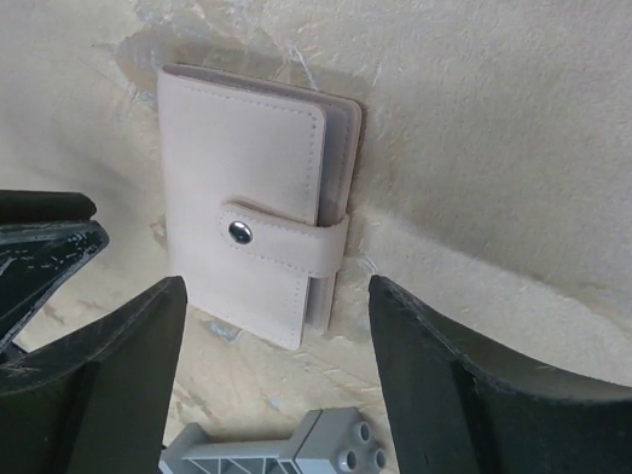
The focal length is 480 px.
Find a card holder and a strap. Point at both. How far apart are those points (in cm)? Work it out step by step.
Card holder: pixel (260, 152), depth ≈ 16.3 cm
Strap: pixel (311, 252), depth ≈ 17.0 cm
Gap across the image ≈ 3.8 cm
Depth gap = 17.0 - 16.3 = 0.7 cm
Total distance = sqrt(gap across the image^2 + depth gap^2) = sqrt(3.8^2 + 0.7^2) = 3.9 cm
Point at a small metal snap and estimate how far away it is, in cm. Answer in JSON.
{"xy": [241, 233], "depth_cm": 17.9}
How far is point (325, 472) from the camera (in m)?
0.20
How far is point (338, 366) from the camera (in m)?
0.21
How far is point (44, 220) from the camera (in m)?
0.20
